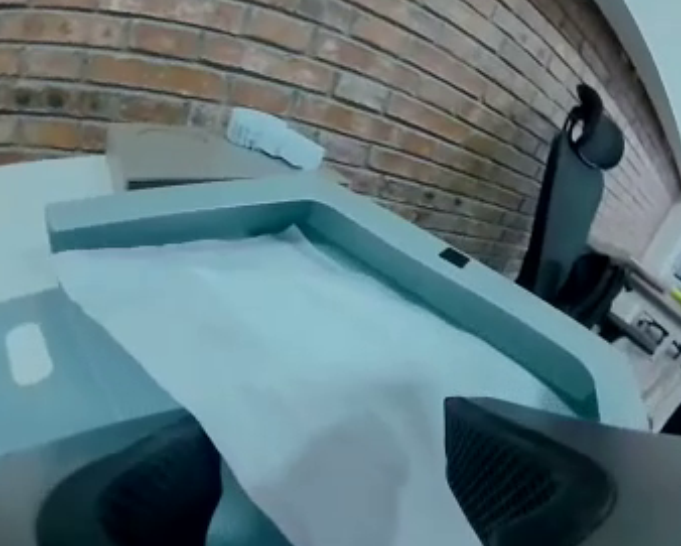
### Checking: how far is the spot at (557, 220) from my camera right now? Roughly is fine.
59 cm

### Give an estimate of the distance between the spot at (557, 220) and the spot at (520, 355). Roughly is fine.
57 cm

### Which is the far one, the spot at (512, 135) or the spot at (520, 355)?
The spot at (512, 135)

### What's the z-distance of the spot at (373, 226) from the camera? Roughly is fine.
23 cm

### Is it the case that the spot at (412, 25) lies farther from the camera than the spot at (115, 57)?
Yes

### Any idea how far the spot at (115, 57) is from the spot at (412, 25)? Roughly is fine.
52 cm

